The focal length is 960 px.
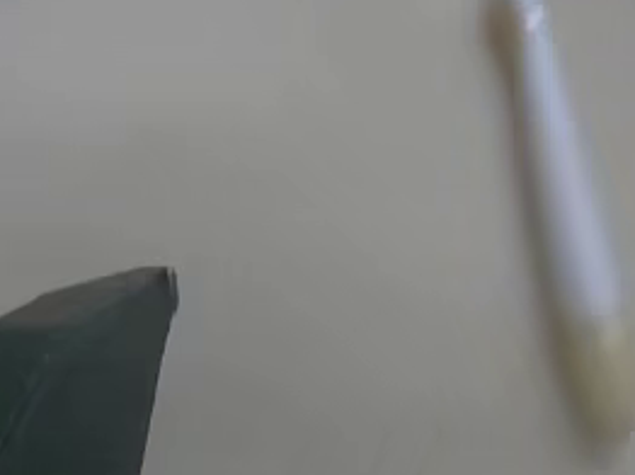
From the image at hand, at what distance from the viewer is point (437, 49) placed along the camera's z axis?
21.4cm

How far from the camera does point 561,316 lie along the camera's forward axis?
0.177m

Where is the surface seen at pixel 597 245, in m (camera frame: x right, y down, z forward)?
(0.055, 0.002, 0.184)

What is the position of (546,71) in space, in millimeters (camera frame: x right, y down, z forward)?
(51, -37, 210)

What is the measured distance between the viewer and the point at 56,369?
73mm

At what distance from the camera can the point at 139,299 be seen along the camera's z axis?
9.4cm

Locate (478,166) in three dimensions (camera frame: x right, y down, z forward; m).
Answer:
(0.034, -0.015, 0.196)

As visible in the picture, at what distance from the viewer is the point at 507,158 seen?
197mm

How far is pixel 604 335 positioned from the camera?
0.173 m

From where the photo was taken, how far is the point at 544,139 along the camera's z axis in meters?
0.199

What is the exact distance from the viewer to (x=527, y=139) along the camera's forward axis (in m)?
0.200

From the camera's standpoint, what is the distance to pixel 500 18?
0.720ft
